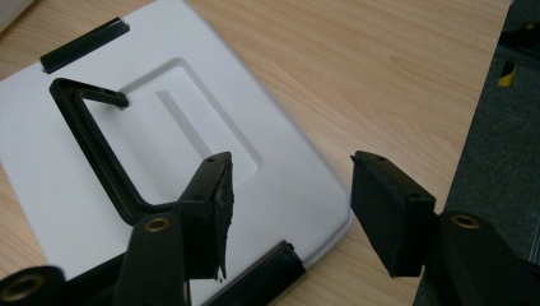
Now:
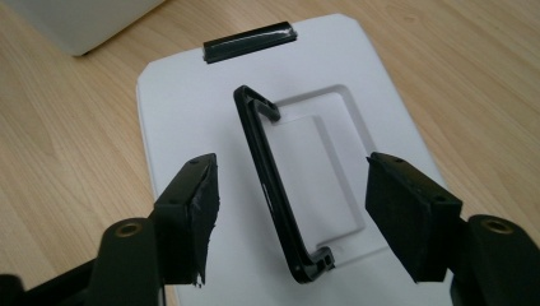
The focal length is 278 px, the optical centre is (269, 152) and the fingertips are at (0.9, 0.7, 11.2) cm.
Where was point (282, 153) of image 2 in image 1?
[130, 131]
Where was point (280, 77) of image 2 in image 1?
[120, 66]
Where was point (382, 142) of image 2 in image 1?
[224, 96]
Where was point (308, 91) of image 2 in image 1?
[149, 71]
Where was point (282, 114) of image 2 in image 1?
[130, 98]
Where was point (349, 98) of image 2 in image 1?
[188, 67]
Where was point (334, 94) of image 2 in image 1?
[175, 68]
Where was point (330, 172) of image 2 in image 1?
[182, 134]
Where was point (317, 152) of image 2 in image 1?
[167, 121]
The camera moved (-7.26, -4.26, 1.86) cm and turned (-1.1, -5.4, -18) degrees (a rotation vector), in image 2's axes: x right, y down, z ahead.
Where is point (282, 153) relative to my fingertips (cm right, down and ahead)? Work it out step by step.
Match in image 1: (130, 131)
Lens distortion: small
With the camera's turn undone = (130, 131) rotated by (1.1, 5.4, 18) degrees = (174, 90)
Parallax in x = 174 - 282 = -108 px
Pixels from centre = 174 - 269 = -95 px
Depth = (focal length · move right - pixels from centre · move ahead) / parallax = (278 · (-7.26) - (-95) · 1.86) / (-108) = (-2018.28 - (-176.7)) / (-108) = -1841.58 / (-108) = 17.1 cm
Right of the camera = (x - centre x) · depth / focal length = (282 - 269) · 17.1 / 278 = 0.8 cm
Down from the camera = (y - centre y) · depth / focal length = (153 - 152) · 17.1 / 278 = 0.1 cm
Offset = (right, down, depth) - fingertips = (0.8, 0.1, 17.1) - (0.9, 0.7, 11.2) = (-0.1, -0.6, 5.9) cm
Is that point where the fingertips would close? no
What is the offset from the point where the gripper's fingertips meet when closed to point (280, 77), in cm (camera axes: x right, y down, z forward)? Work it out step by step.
Match in image 1: (120, 66)
Lens distortion: small
With the camera's turn undone = (120, 66) rotated by (1.1, 5.4, 18) degrees = (184, 27)
Parallax in x = 184 - 280 = -96 px
Pixels from centre = 184 - 269 = -85 px
Depth = (focal length · move right - pixels from centre · move ahead) / parallax = (278 · (-7.26) - (-85) · 1.86) / (-96) = (-2018.28 - (-158.1)) / (-96) = -1860.18 / (-96) = 19.4 cm
Right of the camera = (x - centre x) · depth / focal length = (280 - 269) · 19.4 / 278 = 0.8 cm
Down from the camera = (y - centre y) · depth / focal length = (77 - 152) · 19.4 / 278 = -5.2 cm
Offset = (right, down, depth) - fingertips = (0.8, -5.2, 19.4) - (0.9, 0.7, 11.2) = (-0.1, -5.9, 8.2) cm
Is that point where the fingertips would close? no
